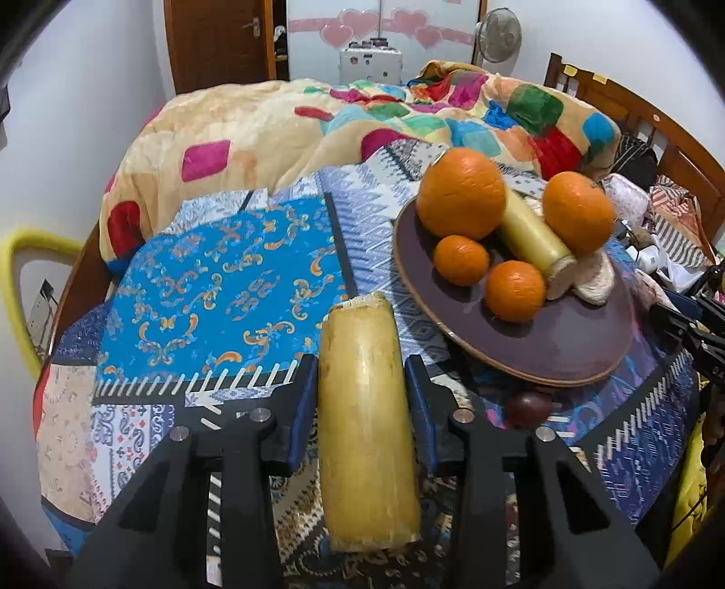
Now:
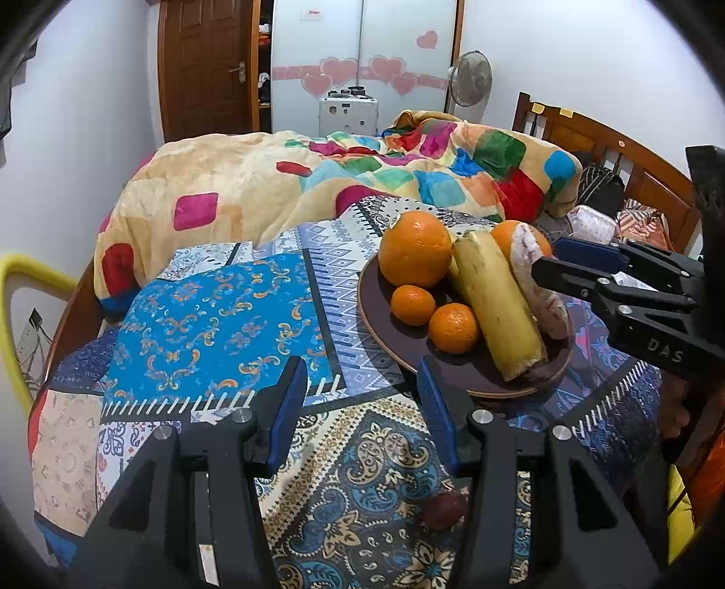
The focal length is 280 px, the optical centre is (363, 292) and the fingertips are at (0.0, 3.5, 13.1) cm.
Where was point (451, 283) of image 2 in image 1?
[500, 237]
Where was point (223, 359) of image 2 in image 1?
[225, 326]
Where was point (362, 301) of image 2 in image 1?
[400, 253]
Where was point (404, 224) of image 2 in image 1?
[449, 159]
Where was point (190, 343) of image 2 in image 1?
[188, 306]
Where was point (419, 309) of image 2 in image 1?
[471, 264]
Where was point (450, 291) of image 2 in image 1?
[498, 246]
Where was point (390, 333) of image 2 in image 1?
[434, 295]
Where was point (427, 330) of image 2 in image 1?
[478, 293]
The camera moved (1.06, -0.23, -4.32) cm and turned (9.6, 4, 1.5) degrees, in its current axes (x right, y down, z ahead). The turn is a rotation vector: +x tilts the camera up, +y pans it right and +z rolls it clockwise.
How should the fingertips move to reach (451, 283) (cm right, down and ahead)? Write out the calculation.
In image 1: (500, 237)
Lens distortion: too large to triangulate
Estimated depth ~ 23.2 cm
Right of the camera ~ 7.5 cm
Down from the camera ~ -0.7 cm
Offset = (right, down, depth) - fingertips = (7.5, -0.7, 23.2) - (0.0, 3.5, 13.1) = (7.5, -4.2, 10.1) cm
Between the fingers? no
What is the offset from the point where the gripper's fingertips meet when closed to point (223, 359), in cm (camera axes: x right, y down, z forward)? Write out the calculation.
In image 1: (225, 326)
Lens distortion: too large to triangulate
Estimated depth ~ 18.7 cm
Right of the camera ~ -10.5 cm
Down from the camera ~ 5.1 cm
Offset = (right, down, depth) - fingertips = (-10.5, 5.1, 18.7) - (0.0, 3.5, 13.1) = (-10.5, 1.6, 5.6) cm
Between the fingers? no
